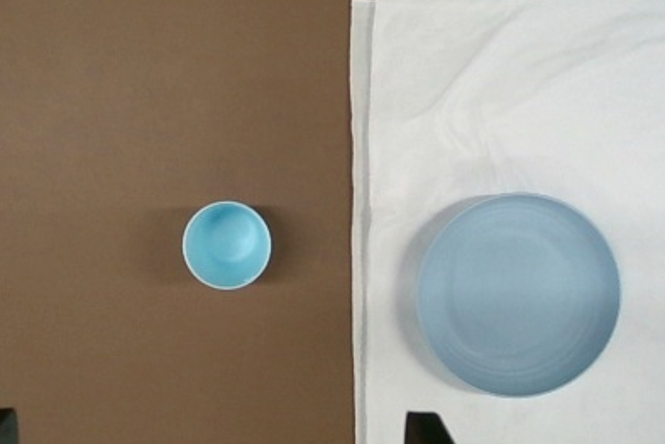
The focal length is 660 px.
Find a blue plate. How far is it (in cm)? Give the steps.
Pixel: (518, 295)
Endpoints: (401, 295), (620, 295)
Size in pixels = 620 - 401 = 219 px
Physical size: about 21.2 cm
Depth = focal length * physical size / size in pixels = 660 * 21.2 / 219 = 63.9 cm
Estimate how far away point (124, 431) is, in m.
0.660
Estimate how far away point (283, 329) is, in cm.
65.5
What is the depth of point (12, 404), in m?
0.660
